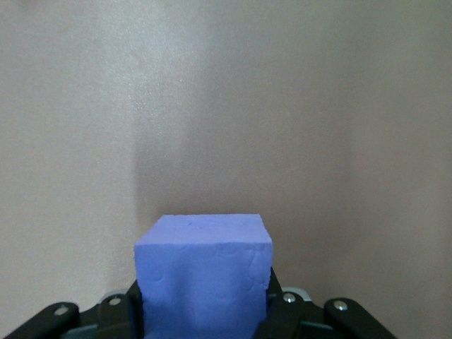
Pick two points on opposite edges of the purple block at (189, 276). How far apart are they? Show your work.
Physical size ~ 5.9 cm
Edges: (137, 276), (269, 276)
Apparent size = 269 - 137 = 132 px
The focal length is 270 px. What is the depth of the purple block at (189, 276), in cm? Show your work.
Depth = focal length * physical size / apparent size = 270 * 5.9 / 132 = 12.1 cm
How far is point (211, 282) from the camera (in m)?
0.122
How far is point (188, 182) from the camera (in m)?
0.182
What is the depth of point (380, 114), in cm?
19.0
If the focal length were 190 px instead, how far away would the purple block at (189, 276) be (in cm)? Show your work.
Depth = focal length * physical size / apparent size = 190 * 5.9 / 132 = 8.5 cm
